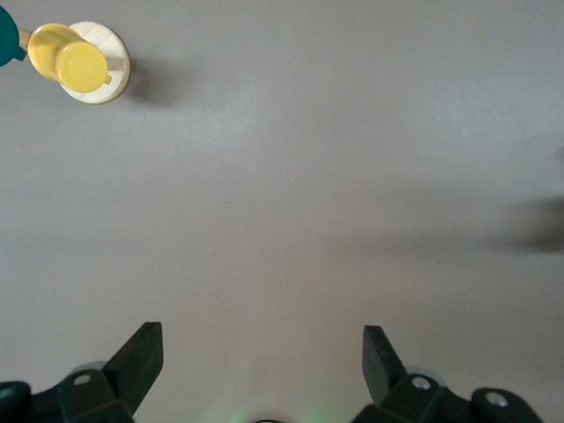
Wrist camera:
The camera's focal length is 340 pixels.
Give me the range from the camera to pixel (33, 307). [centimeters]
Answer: Roughly 69.1 cm.
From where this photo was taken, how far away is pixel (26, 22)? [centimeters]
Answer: Roughly 58.4 cm.
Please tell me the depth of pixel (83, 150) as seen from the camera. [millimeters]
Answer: Roughly 621 mm.
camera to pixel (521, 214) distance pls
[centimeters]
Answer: Roughly 58.4 cm.
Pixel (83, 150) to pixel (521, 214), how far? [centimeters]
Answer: Roughly 78.7 cm.
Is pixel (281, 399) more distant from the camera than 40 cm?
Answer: Yes.
